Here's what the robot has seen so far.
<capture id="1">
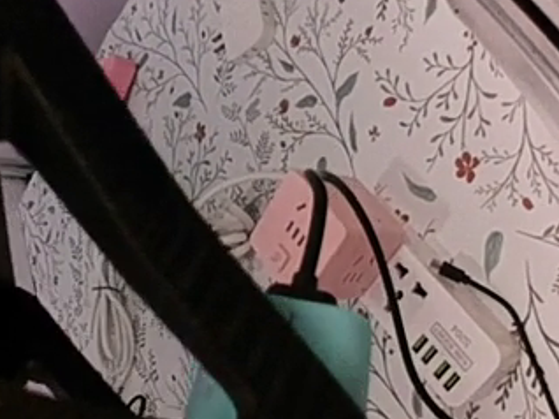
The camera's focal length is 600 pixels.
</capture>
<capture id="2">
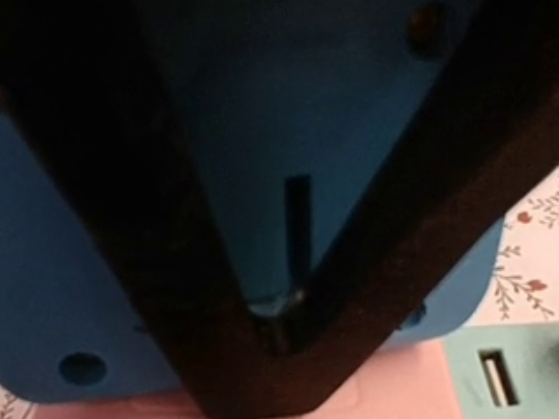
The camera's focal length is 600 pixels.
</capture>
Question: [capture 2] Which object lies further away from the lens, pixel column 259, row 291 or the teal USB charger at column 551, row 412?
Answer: the teal USB charger at column 551, row 412

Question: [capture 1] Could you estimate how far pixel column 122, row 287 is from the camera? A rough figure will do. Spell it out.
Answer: sixty-six centimetres

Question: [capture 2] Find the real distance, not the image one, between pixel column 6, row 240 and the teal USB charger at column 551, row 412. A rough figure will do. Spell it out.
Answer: eight centimetres

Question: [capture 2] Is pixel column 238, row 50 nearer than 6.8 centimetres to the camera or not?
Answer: yep

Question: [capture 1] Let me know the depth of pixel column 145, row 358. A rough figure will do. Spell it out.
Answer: sixty-two centimetres

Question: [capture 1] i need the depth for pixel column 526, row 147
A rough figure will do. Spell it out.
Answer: thirty-four centimetres

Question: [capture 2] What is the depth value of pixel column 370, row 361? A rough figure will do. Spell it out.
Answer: eight centimetres

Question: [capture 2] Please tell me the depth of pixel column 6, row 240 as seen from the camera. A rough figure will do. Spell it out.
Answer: six centimetres

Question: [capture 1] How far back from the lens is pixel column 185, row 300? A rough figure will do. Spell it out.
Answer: six centimetres

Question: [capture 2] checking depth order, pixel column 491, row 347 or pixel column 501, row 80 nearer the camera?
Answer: pixel column 501, row 80

